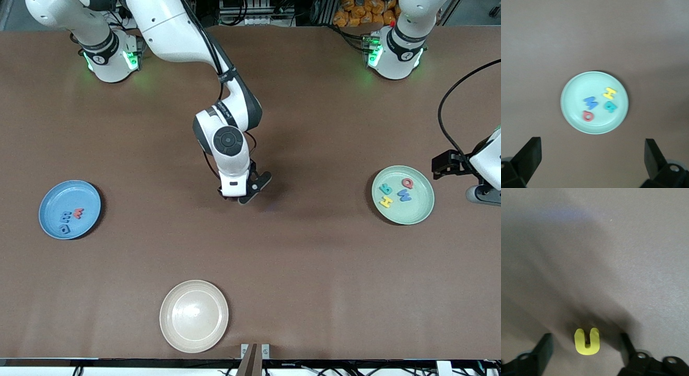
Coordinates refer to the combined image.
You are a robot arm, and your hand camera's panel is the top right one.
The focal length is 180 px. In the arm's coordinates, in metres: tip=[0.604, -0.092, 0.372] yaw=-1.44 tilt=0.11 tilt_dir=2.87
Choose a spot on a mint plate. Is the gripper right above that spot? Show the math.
Mint plate: pixel (575, 95)
Going straight down, the gripper lands at: (606, 79)
Offset right in the image ~ -0.096 m
Offset up in the image ~ -0.051 m
Image right, in the arm's axes = (cos(yaw), sin(yaw)) = (cos(-1.44), sin(-1.44)) = (0.130, -0.991)
Image up, in the arm's axes = (-sin(yaw), cos(yaw)) = (0.991, 0.130)
Move = offset right * image right + offset up * image up = -0.096 * (0.130, -0.991) + (-0.051) * (0.991, 0.130) = (-0.063, 0.089) m
New position = tip + move = (0.604, -0.092) + (-0.063, 0.089) = (0.541, -0.003) m
Length of the move = sqrt((-0.063)**2 + 0.089**2) = 0.109 m
Lined up (within 0.02 m)? 0.109 >= 0.02, so no
